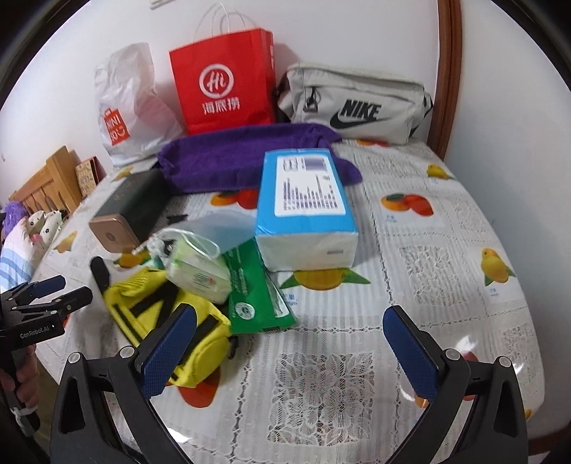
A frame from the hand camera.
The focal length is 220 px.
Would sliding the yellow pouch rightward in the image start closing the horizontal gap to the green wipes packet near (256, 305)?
yes
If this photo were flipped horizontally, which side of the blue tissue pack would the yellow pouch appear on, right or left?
right
